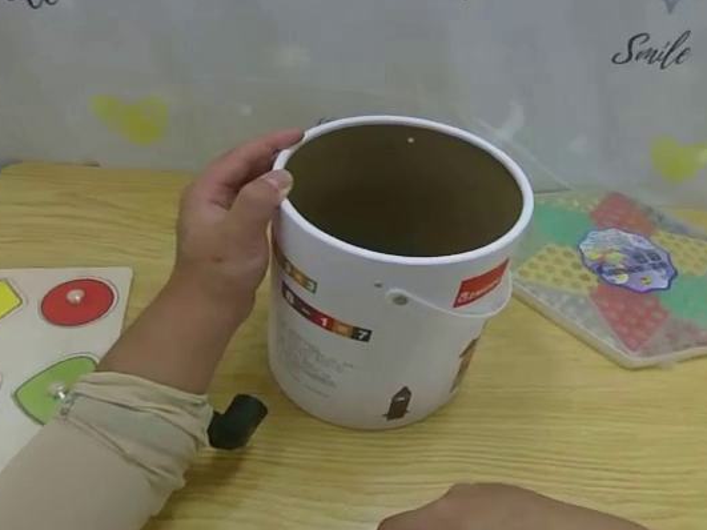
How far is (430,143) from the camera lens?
21.72 inches

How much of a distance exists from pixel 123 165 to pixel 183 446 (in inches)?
17.00

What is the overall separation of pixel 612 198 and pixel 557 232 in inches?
4.71

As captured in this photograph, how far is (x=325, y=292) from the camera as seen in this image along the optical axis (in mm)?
408

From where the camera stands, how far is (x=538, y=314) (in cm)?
60.9

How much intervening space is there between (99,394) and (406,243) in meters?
0.301

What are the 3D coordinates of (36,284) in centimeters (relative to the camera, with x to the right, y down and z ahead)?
(-28.4, 1.7, 59.3)

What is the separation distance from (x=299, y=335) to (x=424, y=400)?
0.117 metres

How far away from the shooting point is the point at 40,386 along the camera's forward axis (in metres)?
0.518

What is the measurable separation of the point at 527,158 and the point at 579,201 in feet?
0.296

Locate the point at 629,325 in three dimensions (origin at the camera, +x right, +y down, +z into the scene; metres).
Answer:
(0.267, 0.064, 0.605)

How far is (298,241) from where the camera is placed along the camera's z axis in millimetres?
392

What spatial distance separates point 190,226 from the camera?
0.416 meters

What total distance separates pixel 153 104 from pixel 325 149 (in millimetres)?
241

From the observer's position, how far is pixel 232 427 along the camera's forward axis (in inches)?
17.76

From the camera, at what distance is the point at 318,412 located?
0.522 meters

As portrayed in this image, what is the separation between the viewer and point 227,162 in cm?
43.3

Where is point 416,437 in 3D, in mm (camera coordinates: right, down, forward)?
(52, 152, 522)
